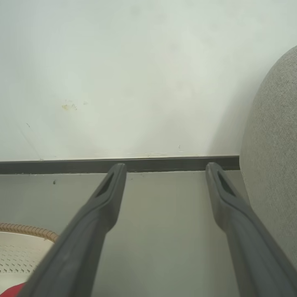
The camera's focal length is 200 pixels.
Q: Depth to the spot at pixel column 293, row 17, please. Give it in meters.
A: About 0.296 m
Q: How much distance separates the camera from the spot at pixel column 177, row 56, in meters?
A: About 0.371 m
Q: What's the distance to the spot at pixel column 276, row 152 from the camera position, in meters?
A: About 0.222 m
